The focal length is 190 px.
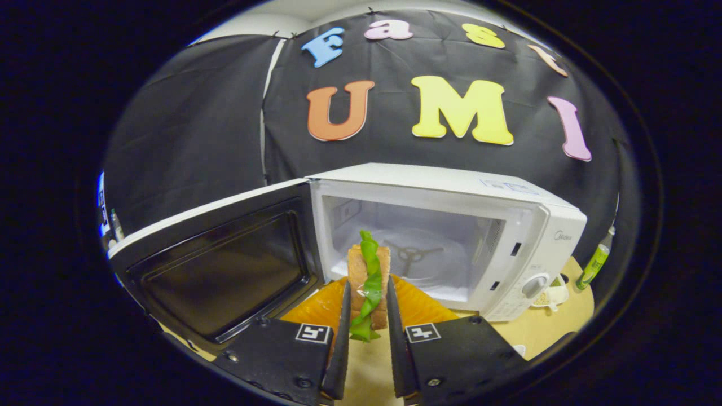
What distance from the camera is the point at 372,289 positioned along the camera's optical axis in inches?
4.34

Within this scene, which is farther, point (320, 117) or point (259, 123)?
point (259, 123)

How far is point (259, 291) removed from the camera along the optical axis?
8.03 inches

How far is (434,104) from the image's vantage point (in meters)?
0.473

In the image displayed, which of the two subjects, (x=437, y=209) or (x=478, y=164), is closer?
(x=437, y=209)

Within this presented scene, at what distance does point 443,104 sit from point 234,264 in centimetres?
69.3

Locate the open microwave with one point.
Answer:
[451,237]

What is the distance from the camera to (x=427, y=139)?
1.715ft

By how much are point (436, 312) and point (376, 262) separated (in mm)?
58

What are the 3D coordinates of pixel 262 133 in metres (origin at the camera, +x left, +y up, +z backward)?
(0.498, 0.418, -0.743)

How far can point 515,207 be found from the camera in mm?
150

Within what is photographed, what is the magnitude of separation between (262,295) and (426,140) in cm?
62.1

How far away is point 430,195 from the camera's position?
0.196 m

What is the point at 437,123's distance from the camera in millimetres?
491

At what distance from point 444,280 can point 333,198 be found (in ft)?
0.910

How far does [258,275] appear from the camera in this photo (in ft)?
0.667

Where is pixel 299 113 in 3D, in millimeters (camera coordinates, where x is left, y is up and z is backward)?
(267, 456, -655)

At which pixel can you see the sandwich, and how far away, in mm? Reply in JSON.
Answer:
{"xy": [368, 281], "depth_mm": 115}

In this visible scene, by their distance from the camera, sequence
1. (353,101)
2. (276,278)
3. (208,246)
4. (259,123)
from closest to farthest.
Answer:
(208,246) → (276,278) → (353,101) → (259,123)
